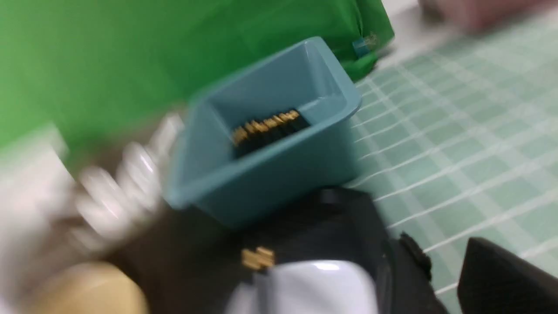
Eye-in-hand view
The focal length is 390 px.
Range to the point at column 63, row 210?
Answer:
The camera is 58.2cm from the point at column 63, row 210.
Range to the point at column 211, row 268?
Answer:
The camera is 41.7cm from the point at column 211, row 268.
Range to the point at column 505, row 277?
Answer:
The camera is 8.7cm from the point at column 505, row 277.
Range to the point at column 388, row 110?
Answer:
The camera is 52.2cm from the point at column 388, row 110.
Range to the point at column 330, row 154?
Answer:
The camera is 40.3cm from the point at column 330, row 154.
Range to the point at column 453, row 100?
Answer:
The camera is 47.7cm from the point at column 453, row 100.
